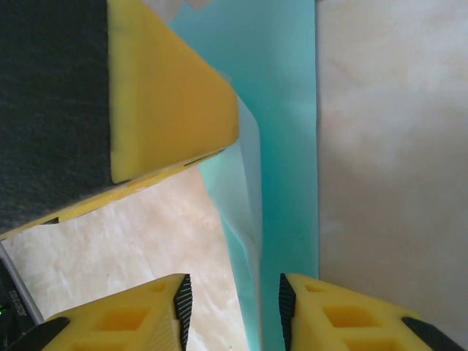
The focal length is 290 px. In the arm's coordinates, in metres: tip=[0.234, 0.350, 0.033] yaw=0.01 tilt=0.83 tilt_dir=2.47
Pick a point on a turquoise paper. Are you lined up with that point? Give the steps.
Turquoise paper: pixel (257, 40)
Spot straight below the gripper: (272, 272)
Offset right in the image ≈ -0.005 m
Offset up in the image ≈ 0.092 m
Image right, in the arm's axes = (cos(yaw), sin(yaw)) = (cos(0.01), sin(0.01)) = (1.000, 0.010)
Image up, in the arm's axes = (-sin(yaw), cos(yaw)) = (-0.010, 1.000)
Move = offset right × image right + offset up × image up = -0.005 × (1.000, 0.010) + 0.092 × (-0.010, 1.000) = (-0.006, 0.092) m
Target = tip + move = (0.234, 0.350) + (-0.006, 0.092) = (0.228, 0.442) m
Length of the move = √((-0.006)² + 0.092²) = 0.092 m
Lined up (within 0.02 m)? 0.092 ≥ 0.02, so no
